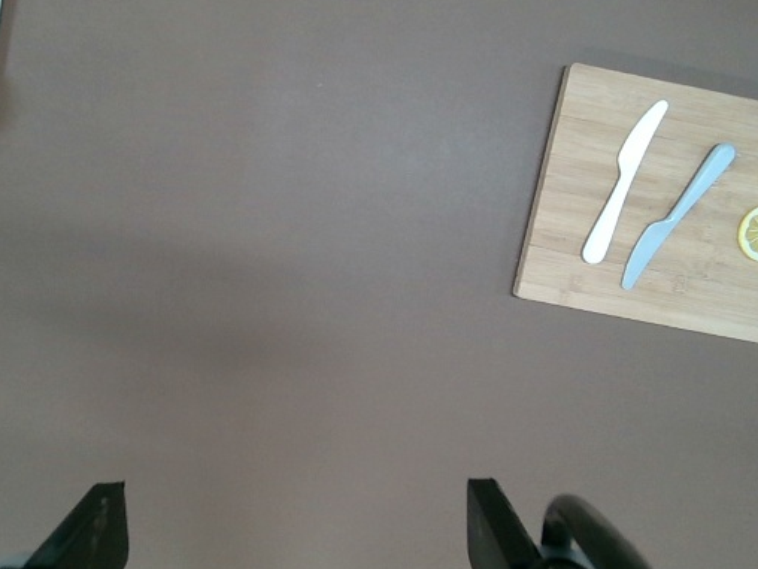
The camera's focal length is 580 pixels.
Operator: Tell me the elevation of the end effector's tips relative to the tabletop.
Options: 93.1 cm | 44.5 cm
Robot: 44.5 cm
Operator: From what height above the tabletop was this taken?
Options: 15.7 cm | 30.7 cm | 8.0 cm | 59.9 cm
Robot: 59.9 cm
